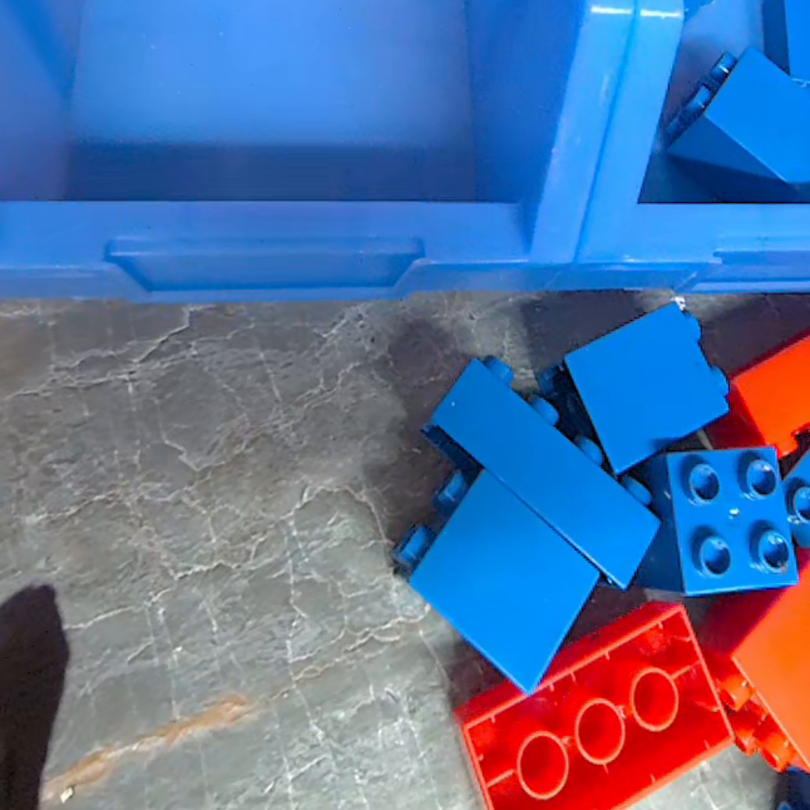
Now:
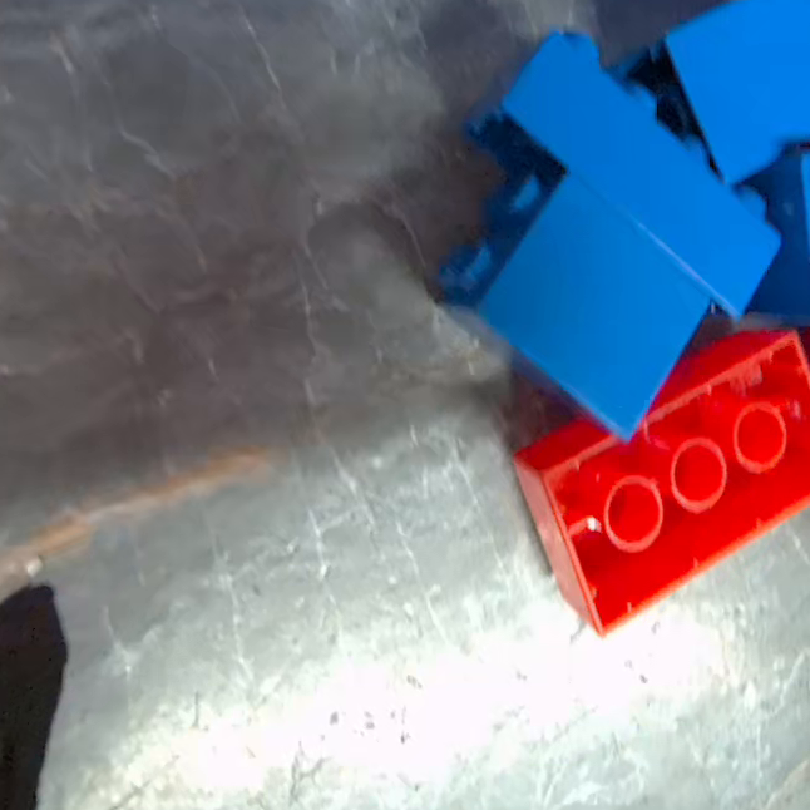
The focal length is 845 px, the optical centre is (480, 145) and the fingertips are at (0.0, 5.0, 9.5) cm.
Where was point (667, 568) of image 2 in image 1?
out of view
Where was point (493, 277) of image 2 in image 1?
[423, 555]
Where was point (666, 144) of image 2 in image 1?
[563, 446]
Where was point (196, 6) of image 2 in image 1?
[224, 340]
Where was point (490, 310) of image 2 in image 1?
[419, 583]
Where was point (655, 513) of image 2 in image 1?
[561, 766]
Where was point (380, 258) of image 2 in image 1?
[351, 537]
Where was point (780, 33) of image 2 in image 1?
[656, 352]
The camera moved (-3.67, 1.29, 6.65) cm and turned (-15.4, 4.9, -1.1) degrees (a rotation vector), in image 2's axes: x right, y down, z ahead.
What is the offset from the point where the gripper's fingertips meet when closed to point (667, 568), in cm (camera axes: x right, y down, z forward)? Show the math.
Same point in image 1: out of view, so can't triangulate
Depth by eye ≈ 17.0 cm
Right of the camera ≈ 3.8 cm
Down from the camera ≈ 8.0 cm
Offset = (right, down, depth) - fingertips = (3.8, 8.0, 17.0) - (0.0, 5.0, 9.5) = (3.8, 3.0, 7.5) cm
Between the fingers? no
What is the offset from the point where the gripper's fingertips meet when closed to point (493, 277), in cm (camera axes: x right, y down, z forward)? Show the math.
Same point in image 1: (423, 555)
Lens distortion: small
Without the rotation = (423, 555) rotated by (15.4, -4.9, 1.1) degrees = (352, 302)
Shift in x = 352 - 493 = -141 px
Pixels from centre = 352 - 480 = -128 px
Depth = (focal length * move right - pixels from centre * move ahead) / shift = (845 * (-3.67) - (-128) * 6.65) / (-141) = (-3101.15 - (-851.2)) / (-141) = -2249.95 / (-141) = 16.0 cm
Right of the camera ≈ 0.3 cm
Down from the camera ≈ 2.3 cm
Offset = (right, down, depth) - fingertips = (0.3, 2.3, 16.0) - (0.0, 5.0, 9.5) = (0.3, -2.7, 6.5) cm
Between the fingers? no
